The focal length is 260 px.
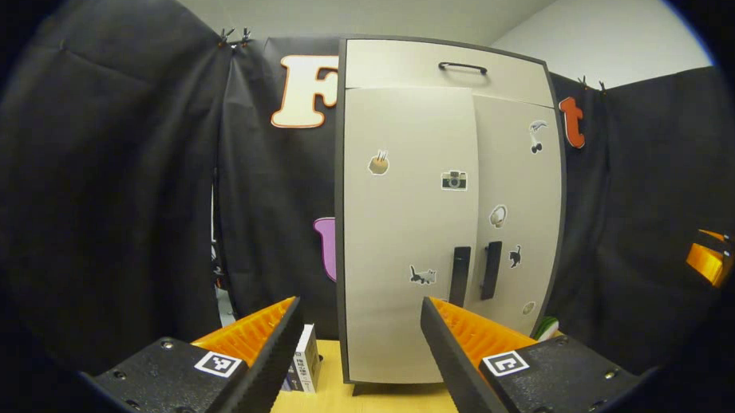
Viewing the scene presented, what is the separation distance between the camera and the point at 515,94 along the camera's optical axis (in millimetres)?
444

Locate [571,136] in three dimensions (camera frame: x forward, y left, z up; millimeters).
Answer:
(835, -920, 333)

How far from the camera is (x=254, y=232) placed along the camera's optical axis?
0.804m

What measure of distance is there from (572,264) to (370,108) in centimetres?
117.9

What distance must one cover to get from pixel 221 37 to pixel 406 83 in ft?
2.569

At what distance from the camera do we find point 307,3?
1330mm

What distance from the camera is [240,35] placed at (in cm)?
73.4

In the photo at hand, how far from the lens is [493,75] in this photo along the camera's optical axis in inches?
17.48

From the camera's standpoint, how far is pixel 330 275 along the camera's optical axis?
85.4 cm

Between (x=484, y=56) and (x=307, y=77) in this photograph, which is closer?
(x=484, y=56)

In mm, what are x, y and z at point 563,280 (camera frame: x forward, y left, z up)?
(890, -913, -413)

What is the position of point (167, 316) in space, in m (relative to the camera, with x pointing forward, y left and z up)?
(0.510, 0.584, -0.384)

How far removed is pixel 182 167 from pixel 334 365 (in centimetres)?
89.5

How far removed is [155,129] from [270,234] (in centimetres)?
52.9

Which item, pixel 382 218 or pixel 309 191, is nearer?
pixel 382 218

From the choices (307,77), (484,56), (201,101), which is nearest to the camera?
(484,56)

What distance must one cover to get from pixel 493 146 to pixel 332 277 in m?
0.688

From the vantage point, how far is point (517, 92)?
444mm

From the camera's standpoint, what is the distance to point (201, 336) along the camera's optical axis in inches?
24.62

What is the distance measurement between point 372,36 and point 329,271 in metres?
0.810

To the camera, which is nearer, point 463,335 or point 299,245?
point 463,335

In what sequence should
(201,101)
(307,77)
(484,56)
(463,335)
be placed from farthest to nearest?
(307,77) → (201,101) → (484,56) → (463,335)

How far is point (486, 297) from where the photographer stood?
1.535ft
